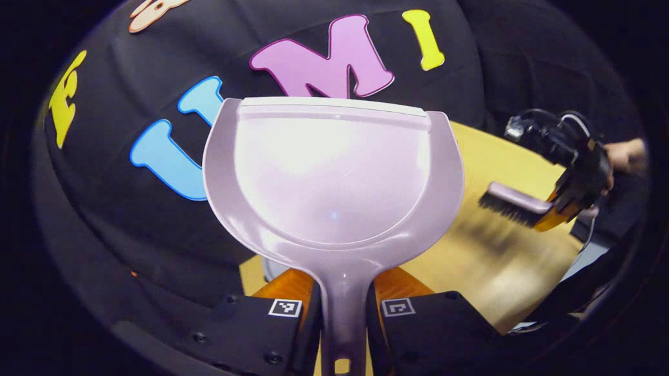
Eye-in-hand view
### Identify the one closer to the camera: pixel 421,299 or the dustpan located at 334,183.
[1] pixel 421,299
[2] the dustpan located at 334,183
[1] pixel 421,299

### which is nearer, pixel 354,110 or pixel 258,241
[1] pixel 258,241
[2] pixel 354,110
[1] pixel 258,241

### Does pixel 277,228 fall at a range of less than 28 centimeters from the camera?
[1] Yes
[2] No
[1] Yes

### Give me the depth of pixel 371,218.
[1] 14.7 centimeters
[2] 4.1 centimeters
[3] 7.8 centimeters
[1] 14.7 centimeters

